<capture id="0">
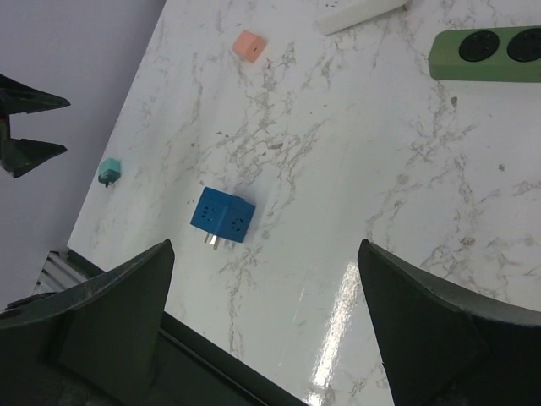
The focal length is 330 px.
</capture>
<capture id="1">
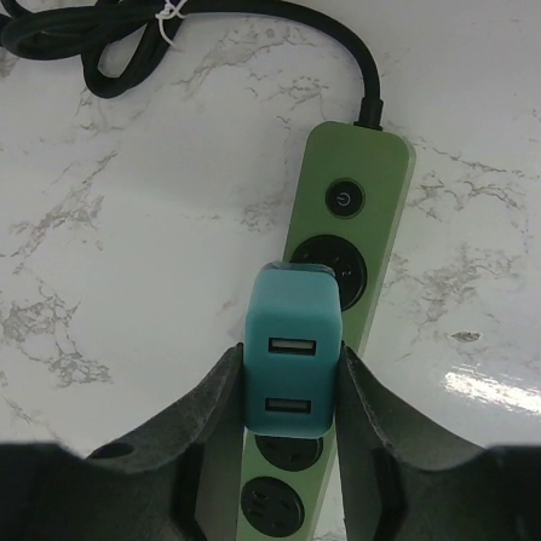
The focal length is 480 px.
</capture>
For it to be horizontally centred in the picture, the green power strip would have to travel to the left.
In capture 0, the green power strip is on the right.
